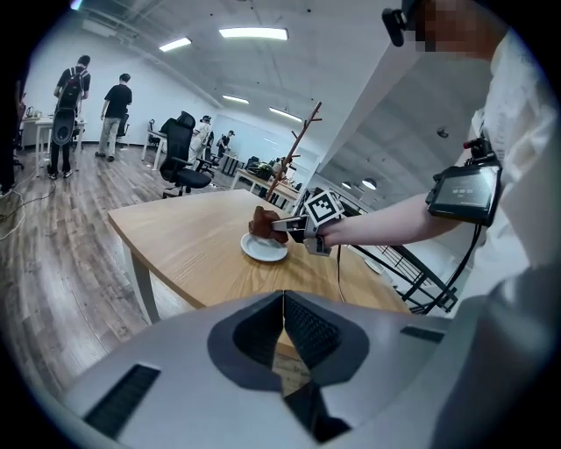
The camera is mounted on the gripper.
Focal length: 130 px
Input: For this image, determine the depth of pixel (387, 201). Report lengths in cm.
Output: About 502.4 cm
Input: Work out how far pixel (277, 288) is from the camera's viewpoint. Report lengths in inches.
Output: About 10.6 in
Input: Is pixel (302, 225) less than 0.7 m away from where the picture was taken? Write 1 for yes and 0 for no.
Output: 1
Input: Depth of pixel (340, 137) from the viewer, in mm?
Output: About 2116 mm
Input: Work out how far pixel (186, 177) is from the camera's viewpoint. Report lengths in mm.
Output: About 1237 mm
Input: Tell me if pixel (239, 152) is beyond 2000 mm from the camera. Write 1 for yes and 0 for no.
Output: 1
